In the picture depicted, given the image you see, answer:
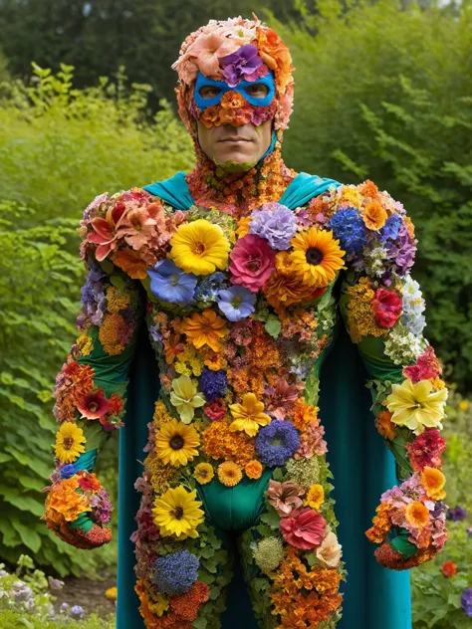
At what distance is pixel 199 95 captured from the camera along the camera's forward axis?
2.99 m

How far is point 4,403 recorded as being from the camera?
19.0 ft

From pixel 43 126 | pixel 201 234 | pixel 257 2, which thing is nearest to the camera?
pixel 201 234

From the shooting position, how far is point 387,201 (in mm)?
3000

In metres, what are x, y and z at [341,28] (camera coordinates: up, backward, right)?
(2.65, -10.37, 0.97)

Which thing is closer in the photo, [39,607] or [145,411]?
[145,411]

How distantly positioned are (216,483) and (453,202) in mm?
6689

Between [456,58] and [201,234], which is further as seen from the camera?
[456,58]

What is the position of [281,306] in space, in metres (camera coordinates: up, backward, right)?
(0.02, -2.95, 0.12)

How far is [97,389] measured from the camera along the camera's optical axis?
3.07 m

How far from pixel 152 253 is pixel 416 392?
785mm

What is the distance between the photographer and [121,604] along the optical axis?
3322 mm

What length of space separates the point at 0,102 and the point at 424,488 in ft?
26.2

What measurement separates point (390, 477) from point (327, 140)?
270 inches

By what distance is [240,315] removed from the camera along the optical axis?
9.52ft

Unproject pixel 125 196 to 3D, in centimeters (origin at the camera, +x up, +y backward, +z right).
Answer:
(32, -304, -30)

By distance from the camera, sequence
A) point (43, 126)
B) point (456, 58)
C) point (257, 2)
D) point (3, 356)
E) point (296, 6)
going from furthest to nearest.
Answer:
1. point (257, 2)
2. point (296, 6)
3. point (456, 58)
4. point (43, 126)
5. point (3, 356)

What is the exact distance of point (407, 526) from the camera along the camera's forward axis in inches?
112

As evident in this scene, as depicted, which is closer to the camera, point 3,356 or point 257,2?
point 3,356

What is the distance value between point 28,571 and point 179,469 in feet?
8.36

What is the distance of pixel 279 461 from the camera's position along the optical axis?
2930 millimetres

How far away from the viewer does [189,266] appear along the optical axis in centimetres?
289

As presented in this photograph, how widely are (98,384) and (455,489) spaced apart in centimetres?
362
